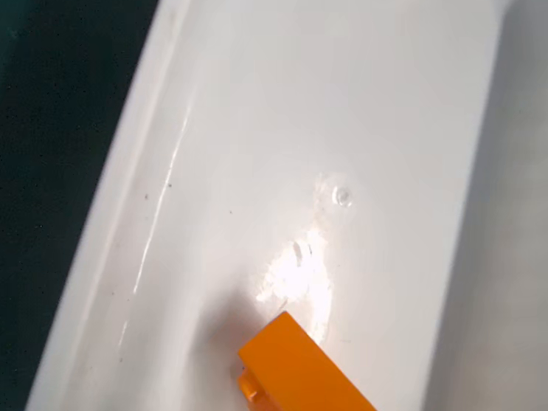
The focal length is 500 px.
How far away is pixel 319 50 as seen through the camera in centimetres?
17.5

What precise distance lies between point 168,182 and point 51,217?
0.116 feet

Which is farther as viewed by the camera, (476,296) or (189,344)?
(476,296)

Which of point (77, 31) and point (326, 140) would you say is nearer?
point (77, 31)

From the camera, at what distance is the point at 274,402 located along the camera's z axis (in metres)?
0.136

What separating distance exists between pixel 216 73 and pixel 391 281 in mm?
93

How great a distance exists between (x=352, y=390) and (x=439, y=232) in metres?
0.080

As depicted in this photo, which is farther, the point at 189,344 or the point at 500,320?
the point at 500,320

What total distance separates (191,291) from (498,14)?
0.531 feet

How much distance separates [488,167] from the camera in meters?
0.198

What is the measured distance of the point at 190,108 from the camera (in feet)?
0.519

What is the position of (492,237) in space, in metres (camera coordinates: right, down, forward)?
(0.083, 0.011, 0.192)

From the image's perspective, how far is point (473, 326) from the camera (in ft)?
0.615

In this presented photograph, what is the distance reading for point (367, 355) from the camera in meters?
0.178

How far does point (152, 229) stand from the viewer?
152 millimetres

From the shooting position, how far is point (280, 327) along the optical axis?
14.5cm

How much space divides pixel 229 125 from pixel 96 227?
0.082 m

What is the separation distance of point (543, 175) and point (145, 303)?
147 mm

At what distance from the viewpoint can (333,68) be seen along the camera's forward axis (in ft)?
0.579

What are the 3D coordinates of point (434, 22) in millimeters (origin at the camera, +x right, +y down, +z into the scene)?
(63, -66, 193)

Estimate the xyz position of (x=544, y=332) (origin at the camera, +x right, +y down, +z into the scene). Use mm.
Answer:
(91, 40, 170)
